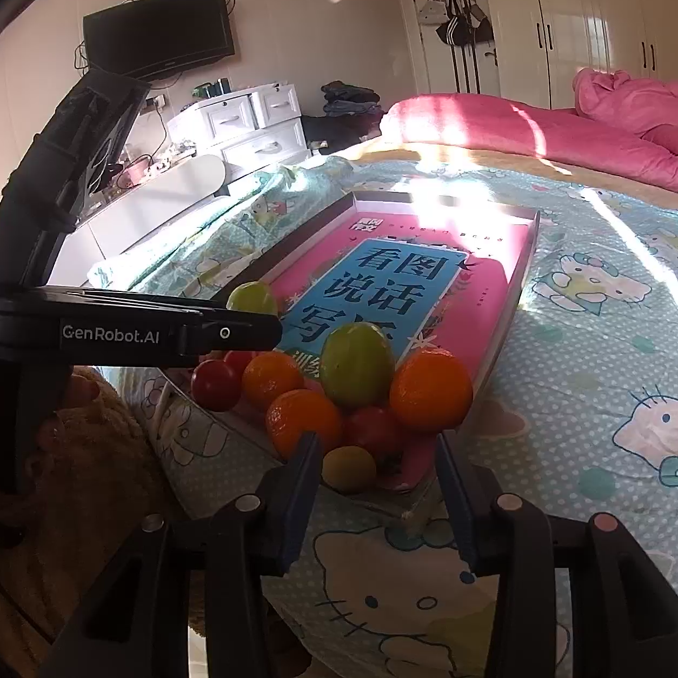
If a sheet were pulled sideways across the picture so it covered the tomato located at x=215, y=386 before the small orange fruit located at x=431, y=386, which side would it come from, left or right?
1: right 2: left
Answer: 2
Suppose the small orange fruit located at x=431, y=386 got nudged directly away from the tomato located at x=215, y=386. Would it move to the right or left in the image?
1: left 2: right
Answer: 2
